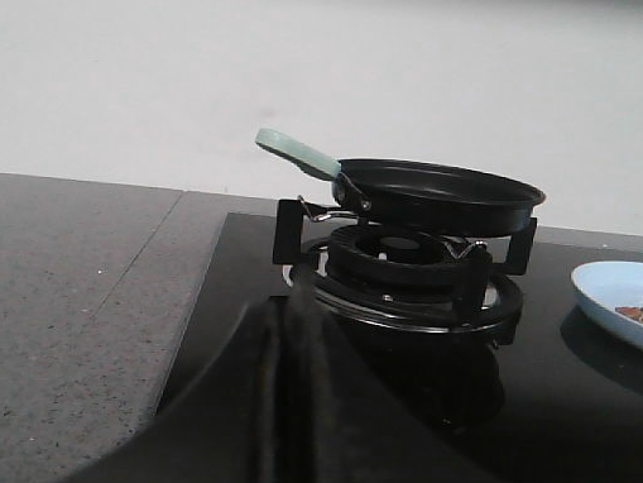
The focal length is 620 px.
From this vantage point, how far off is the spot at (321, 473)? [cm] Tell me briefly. The estimated depth of the spot at (321, 473) from the camera is 7.0 cm.
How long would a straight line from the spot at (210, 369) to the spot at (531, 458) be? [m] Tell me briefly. The estimated distance from the spot at (531, 458) to the spot at (210, 369) is 0.248 m.
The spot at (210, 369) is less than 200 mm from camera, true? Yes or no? Yes.
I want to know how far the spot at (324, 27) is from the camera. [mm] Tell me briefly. The spot at (324, 27) sits 688 mm from the camera.
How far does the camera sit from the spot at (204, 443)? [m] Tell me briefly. From the lens, the spot at (204, 443) is about 0.070 m away.
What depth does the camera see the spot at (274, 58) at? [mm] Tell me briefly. The range from the camera to the spot at (274, 58) is 696 mm.
